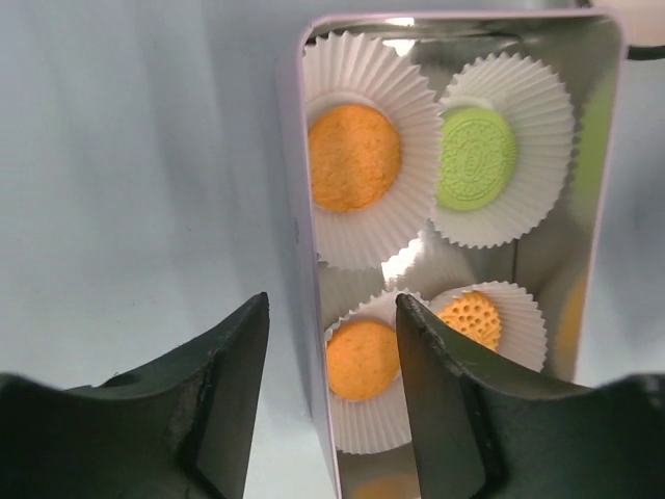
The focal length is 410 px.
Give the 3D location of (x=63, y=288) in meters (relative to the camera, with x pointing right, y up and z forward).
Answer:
(-0.109, -0.014, 0.161)

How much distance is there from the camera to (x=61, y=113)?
0.467 feet

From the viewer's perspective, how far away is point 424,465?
0.098 metres

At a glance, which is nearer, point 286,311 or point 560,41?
point 560,41

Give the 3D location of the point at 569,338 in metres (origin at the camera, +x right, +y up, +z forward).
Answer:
(0.106, -0.039, 0.182)

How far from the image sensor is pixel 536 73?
0.514ft

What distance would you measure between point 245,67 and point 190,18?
0.024 meters

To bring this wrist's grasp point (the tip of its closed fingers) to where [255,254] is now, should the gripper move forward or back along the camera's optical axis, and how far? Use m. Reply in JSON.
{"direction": "forward", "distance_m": 0.028}

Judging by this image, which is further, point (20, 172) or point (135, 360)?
point (135, 360)

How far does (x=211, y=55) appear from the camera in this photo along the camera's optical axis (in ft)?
0.488

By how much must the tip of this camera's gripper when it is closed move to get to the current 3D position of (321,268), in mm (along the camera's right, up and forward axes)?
(-5, 10, 38)

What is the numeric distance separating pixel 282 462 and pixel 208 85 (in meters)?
0.189

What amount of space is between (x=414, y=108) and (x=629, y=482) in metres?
0.141

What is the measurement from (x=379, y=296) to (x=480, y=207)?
6.4 cm

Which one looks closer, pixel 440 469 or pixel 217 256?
pixel 440 469

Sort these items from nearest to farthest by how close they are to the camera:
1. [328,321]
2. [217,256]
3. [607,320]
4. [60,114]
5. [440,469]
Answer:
1. [440,469]
2. [60,114]
3. [217,256]
4. [328,321]
5. [607,320]

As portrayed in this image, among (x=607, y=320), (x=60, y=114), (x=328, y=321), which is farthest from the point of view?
(x=607, y=320)

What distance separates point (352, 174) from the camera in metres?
0.165

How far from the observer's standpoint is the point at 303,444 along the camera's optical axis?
21.8 centimetres

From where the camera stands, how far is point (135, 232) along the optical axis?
0.161 m

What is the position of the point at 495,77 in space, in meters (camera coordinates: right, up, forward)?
(0.064, 0.071, 0.163)

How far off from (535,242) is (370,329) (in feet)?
0.293

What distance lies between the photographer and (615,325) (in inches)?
9.87

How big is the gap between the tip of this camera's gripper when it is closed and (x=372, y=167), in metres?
0.057

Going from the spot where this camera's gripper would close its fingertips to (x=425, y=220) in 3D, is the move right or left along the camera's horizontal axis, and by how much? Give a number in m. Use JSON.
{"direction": "right", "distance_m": 0.037}

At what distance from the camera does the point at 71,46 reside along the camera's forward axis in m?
0.137

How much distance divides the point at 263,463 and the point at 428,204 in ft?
0.528
